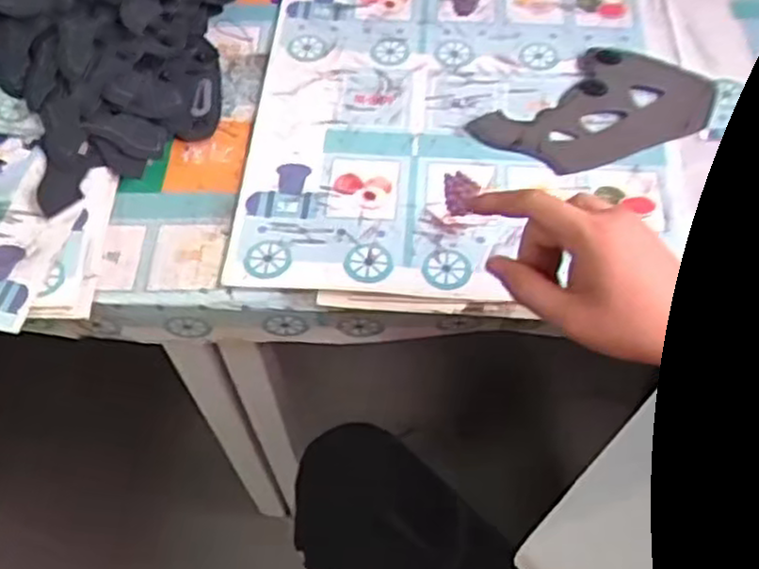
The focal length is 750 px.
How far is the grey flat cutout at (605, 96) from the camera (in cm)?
69.6
